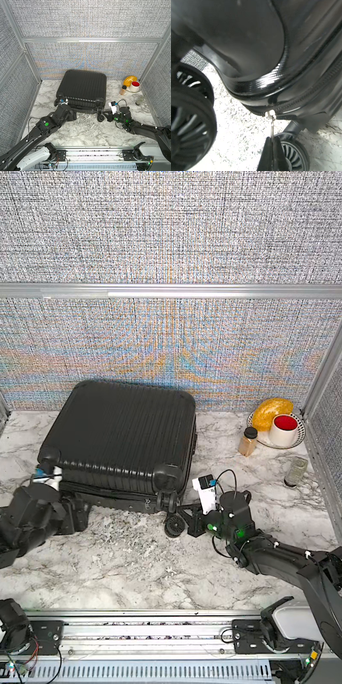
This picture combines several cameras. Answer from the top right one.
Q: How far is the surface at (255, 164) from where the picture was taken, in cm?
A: That's 20 centimetres.
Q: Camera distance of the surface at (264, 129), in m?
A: About 0.23 metres from the camera.
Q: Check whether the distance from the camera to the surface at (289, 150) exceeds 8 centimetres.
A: yep
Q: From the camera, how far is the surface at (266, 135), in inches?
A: About 9 inches.
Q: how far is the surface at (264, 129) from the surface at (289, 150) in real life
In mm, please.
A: About 93 millimetres apart.
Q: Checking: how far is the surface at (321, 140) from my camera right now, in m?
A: About 0.15 metres from the camera.
